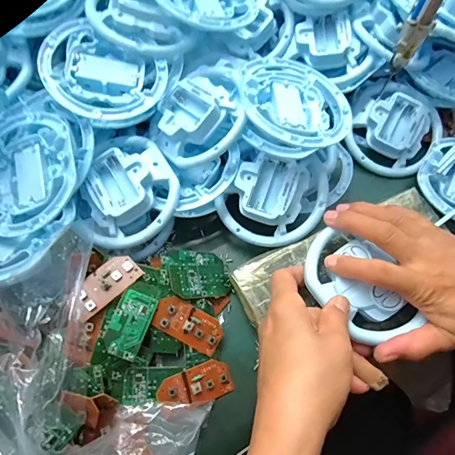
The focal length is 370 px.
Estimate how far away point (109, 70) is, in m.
0.316
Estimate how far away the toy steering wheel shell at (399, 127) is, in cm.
39.2
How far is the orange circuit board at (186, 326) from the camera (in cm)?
31.0
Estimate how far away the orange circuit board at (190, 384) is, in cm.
30.1
